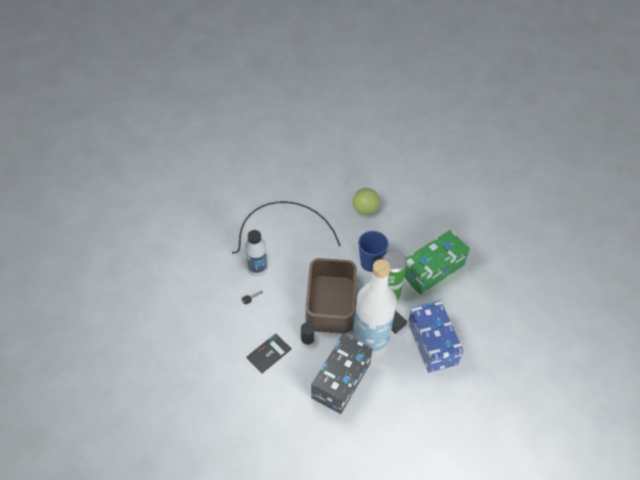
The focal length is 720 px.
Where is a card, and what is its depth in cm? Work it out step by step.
Location: (268, 353)
Opposite edges: (253, 365), (283, 340)
Size in pixels = sqrt((283 - 253)^2 + (365 - 340)^2) = 39 px
Real size ≈ 8.3 cm
Distance from the camera = focal length * real size / size in pixels = 720 * 8.3 / 39 = 153.2 cm
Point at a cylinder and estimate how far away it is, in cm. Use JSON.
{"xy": [307, 333], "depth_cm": 150.3}
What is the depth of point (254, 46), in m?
2.106
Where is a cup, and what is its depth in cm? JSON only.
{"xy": [372, 246], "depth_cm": 165.1}
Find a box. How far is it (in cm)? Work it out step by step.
Location: (341, 374)
Opposite edges: (323, 404), (359, 342)
Size in pixels = sqrt((359 - 323)^2 + (404 - 342)^2) = 72 px
Real size ≈ 14.2 cm
Distance from the camera = focal length * real size / size in pixels = 720 * 14.2 / 72 = 142.0 cm
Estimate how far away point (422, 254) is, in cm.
159.5
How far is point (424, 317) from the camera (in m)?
1.504
